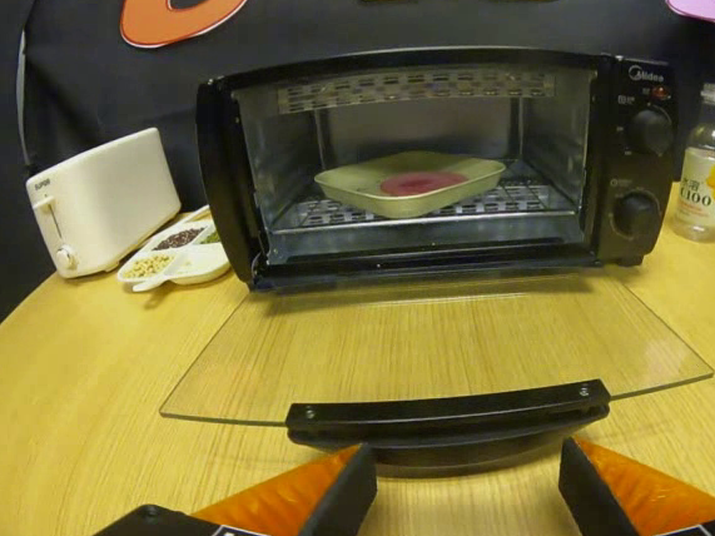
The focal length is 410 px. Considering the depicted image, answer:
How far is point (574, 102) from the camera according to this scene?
0.227m

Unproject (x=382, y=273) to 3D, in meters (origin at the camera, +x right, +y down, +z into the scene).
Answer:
(0.018, 0.005, 0.294)

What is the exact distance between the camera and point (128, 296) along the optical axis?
0.389 meters

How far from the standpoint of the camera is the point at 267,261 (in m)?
0.320

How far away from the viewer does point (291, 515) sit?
93 mm

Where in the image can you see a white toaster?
(100,199)

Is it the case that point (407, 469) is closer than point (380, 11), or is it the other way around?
point (407, 469)

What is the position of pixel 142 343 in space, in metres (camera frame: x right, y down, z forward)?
(-0.192, 0.068, 0.306)

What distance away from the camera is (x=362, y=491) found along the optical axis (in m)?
0.124

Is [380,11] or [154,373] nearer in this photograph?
[154,373]

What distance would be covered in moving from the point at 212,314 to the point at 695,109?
2.617 ft

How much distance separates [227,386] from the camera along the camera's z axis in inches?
9.60

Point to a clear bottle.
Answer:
(706, 164)

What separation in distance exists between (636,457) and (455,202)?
253 mm

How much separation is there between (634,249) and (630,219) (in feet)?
0.122

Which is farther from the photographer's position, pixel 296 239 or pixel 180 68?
pixel 180 68

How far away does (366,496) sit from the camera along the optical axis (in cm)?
12.7

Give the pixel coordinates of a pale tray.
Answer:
(410, 183)

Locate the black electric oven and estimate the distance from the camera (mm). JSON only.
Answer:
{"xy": [635, 162], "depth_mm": 217}

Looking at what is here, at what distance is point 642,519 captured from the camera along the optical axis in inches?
2.48

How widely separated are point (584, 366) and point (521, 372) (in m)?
0.038
